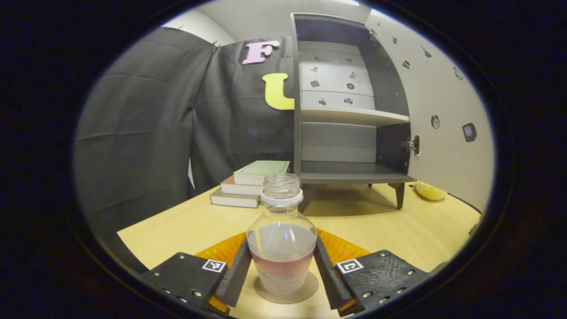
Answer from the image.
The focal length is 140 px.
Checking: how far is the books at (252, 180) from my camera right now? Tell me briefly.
The books at (252, 180) sits about 451 mm away.
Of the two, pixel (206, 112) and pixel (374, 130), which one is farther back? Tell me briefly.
Pixel (206, 112) is the farther one.
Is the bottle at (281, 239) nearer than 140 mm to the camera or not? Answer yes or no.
Yes
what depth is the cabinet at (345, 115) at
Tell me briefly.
The cabinet at (345, 115) sits about 382 mm away.
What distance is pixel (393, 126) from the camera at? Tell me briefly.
I'd say 409 mm.
